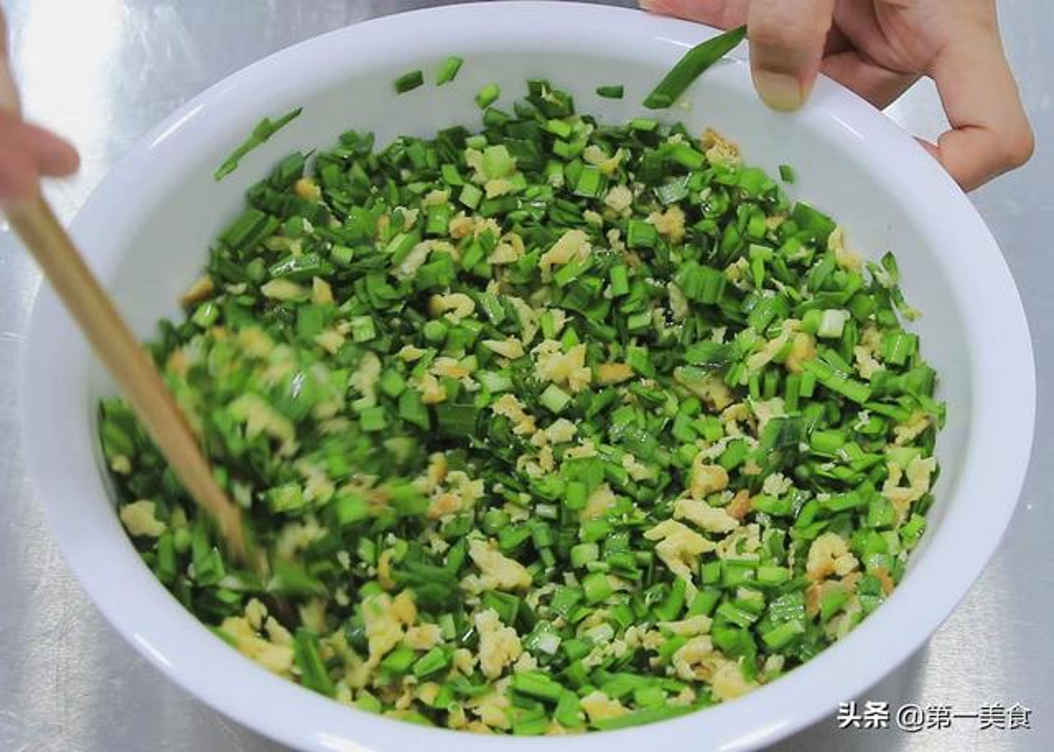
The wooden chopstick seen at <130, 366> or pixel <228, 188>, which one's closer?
Looks like the wooden chopstick seen at <130, 366>.
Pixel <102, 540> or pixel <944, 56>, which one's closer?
Looks like pixel <102, 540>.
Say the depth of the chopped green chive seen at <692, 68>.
That's 23.9 in.
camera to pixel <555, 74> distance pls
Maybe 24.5 in.
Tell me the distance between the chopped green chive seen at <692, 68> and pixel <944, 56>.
It's about 3.2 in.
